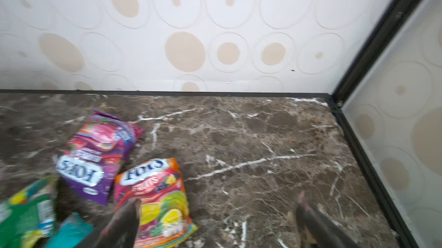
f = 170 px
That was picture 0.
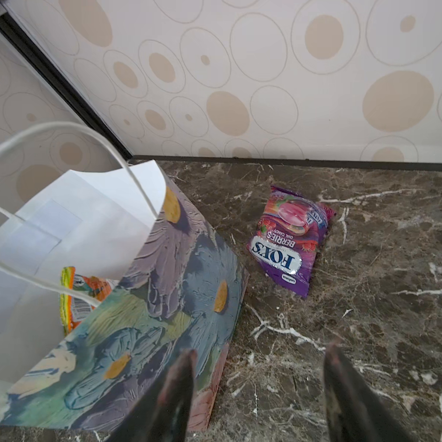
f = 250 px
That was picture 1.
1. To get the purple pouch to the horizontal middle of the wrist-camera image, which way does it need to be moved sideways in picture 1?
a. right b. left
b. left
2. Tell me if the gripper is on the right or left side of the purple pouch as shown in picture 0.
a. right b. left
a. right
